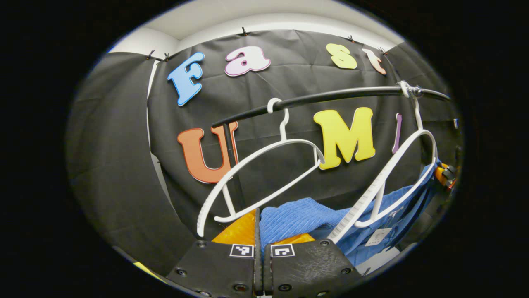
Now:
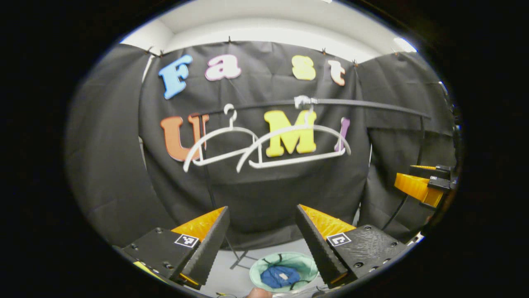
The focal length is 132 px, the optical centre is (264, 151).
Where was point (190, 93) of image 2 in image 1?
[209, 95]
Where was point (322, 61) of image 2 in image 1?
[356, 49]
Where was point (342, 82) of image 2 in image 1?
[383, 71]
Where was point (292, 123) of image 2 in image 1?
[348, 124]
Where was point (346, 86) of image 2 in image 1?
[387, 75]
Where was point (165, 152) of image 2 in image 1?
[186, 172]
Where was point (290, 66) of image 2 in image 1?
[327, 54]
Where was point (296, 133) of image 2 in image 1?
[353, 135]
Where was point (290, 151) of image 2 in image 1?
[347, 160]
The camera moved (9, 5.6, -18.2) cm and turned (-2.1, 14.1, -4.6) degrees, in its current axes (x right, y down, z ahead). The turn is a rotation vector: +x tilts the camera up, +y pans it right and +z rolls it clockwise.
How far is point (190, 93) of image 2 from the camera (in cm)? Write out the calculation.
Match in image 1: (209, 95)
Lens distortion: too large to triangulate
Estimated depth ≈ 60.4 cm
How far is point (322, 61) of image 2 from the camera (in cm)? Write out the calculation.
Match in image 1: (356, 49)
Lens distortion: too large to triangulate
Estimated depth ≈ 71.7 cm
